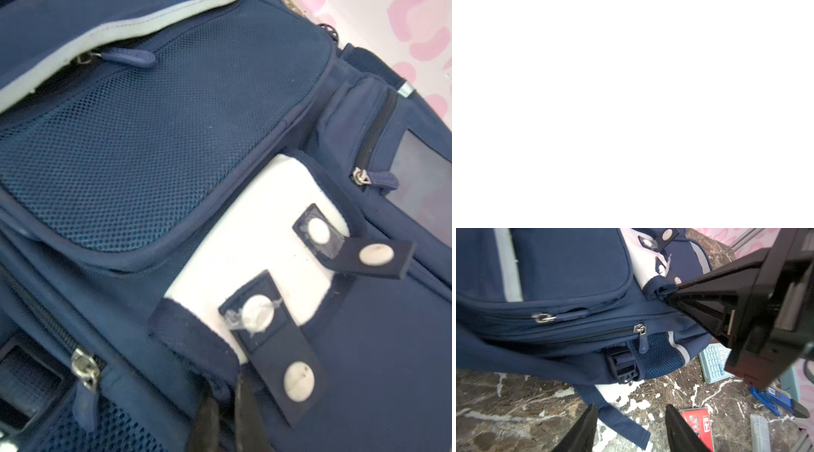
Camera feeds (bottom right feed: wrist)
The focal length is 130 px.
The offset in depth of the point at (706, 413) relative to the loose strap seen at (614, 414) is 0.07 metres.
The range from the camera to the black buckle seen at (622, 363) is 0.14 metres.
From the lens, the point at (663, 436) is about 0.21 metres away.
